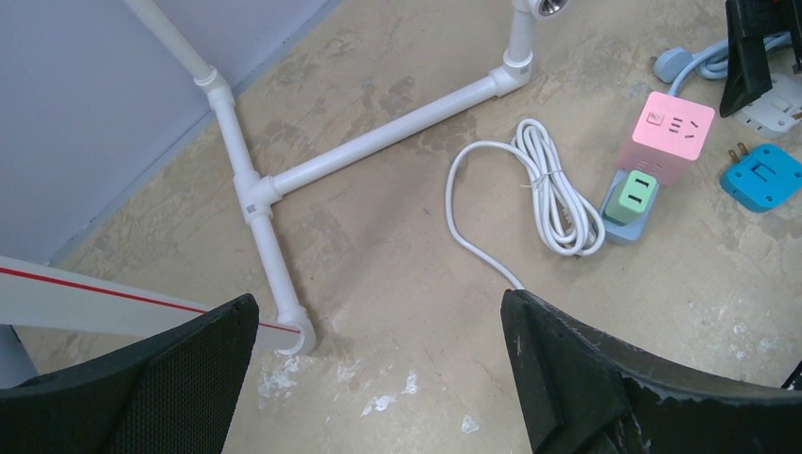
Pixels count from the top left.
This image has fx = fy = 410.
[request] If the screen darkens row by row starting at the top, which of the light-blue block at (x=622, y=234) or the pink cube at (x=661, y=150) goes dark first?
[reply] the pink cube
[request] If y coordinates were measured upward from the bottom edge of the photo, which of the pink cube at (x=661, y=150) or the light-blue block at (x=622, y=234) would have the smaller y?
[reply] the light-blue block
